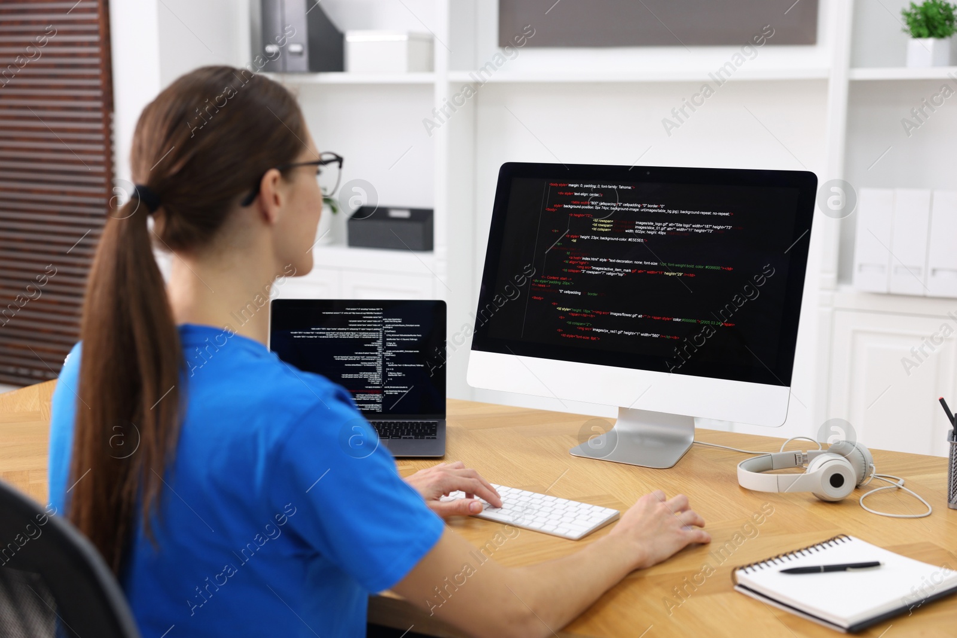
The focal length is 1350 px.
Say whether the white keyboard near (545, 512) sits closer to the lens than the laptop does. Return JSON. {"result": true}
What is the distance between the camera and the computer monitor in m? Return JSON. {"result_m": 2.26}
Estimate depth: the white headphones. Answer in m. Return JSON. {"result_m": 2.07}
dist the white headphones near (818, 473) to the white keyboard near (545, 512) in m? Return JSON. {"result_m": 0.43}
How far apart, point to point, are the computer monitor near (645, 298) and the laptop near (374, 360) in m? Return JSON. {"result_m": 0.48}
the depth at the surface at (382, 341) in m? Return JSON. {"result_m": 2.35}
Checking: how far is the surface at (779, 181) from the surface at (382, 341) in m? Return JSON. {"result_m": 0.72}
